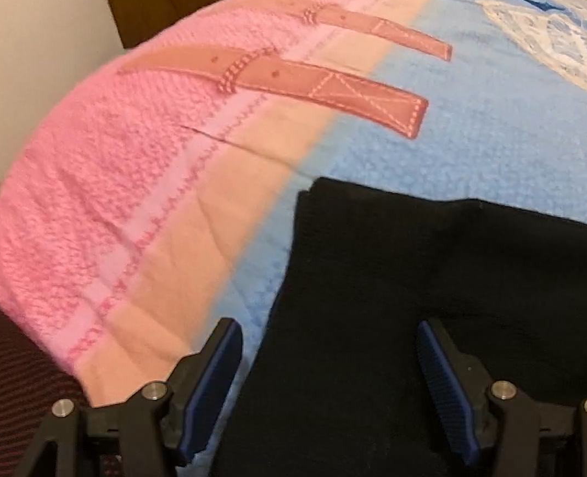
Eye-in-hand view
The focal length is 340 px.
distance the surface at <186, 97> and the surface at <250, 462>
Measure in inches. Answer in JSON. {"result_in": 8.4}
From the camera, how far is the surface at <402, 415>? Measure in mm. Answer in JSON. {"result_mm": 90}
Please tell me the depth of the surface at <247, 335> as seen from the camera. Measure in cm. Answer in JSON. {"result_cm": 13.3}
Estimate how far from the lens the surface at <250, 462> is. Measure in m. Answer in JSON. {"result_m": 0.088}
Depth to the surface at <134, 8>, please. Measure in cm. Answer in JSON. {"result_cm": 131.9}
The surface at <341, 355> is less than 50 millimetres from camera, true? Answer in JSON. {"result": false}
